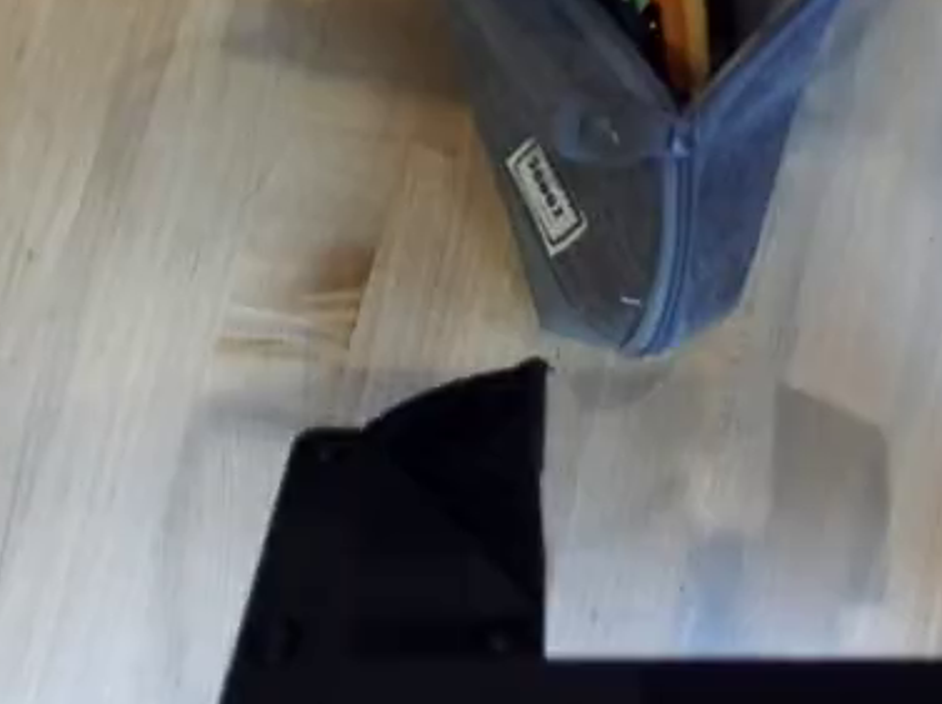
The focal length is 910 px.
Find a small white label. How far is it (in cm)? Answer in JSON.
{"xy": [563, 223], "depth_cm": 29.8}
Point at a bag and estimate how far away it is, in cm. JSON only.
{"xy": [635, 173], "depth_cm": 26.1}
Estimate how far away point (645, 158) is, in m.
0.256
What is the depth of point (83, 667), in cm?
31.2
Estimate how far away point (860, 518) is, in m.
0.336
